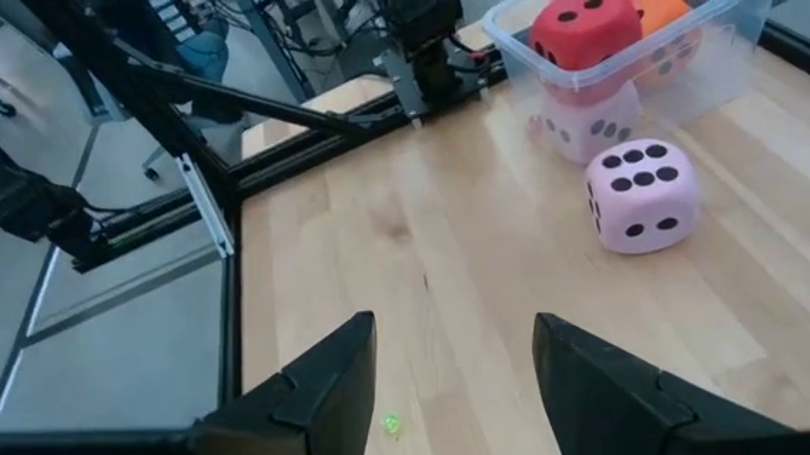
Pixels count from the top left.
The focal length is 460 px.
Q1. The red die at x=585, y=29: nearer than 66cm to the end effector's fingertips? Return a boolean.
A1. true

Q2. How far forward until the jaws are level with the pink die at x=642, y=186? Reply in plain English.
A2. To be level with the pink die at x=642, y=186, the gripper must still advance 29.8cm.

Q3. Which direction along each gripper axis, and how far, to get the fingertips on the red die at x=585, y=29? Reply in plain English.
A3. Measured from the fingertips in the gripper frame, the red die at x=585, y=29 lies 14.0cm right, 9.9cm up and 36.1cm forward.

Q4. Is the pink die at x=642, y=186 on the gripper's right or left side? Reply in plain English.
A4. To bring the tool in line with the pink die at x=642, y=186, nudge it right.

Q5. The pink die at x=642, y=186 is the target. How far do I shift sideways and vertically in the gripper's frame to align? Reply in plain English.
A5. To center the pink die at x=642, y=186 on the tool axis, the gripper moves 18.4cm right and 3.0cm down.

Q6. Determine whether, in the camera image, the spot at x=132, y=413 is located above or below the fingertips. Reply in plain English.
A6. In the camera image, the spot at x=132, y=413 is below the fingertips.

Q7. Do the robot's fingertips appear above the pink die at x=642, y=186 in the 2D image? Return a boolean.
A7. False.

